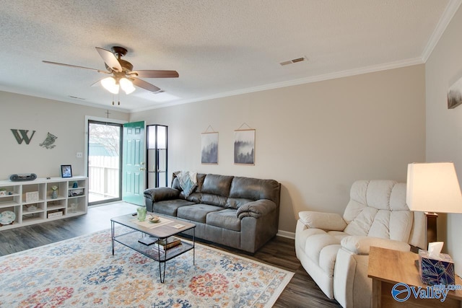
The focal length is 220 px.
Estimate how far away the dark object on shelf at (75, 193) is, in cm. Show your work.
Edge pixels: (68, 193), (84, 191)
Real size ≈ 35.4 cm
Size in pixels = sqrt((84 - 68)^2 + (193 - 191)^2) = 16 px
Depth = focal length * real size / size in pixels = 220 * 35.4 / 16 = 486.8 cm
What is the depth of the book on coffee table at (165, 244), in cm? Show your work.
Edge pixels: (154, 248), (180, 240)
Real size ≈ 31.9 cm
Size in pixels = sqrt((180 - 154)^2 + (248 - 240)^2) = 27 px
Depth = focal length * real size / size in pixels = 220 * 31.9 / 27 = 259.9 cm
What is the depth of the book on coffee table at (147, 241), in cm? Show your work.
Edge pixels: (137, 240), (157, 240)
Real size ≈ 24.0 cm
Size in pixels = 157 - 137 = 20 px
Depth = focal length * real size / size in pixels = 220 * 24.0 / 20 = 264.0 cm
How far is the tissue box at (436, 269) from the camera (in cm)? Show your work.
Edge pixels: (419, 267), (454, 267)
Real size ≈ 20.0 cm
Size in pixels = 454 - 419 = 35 px
Depth = focal length * real size / size in pixels = 220 * 20.0 / 35 = 125.7 cm
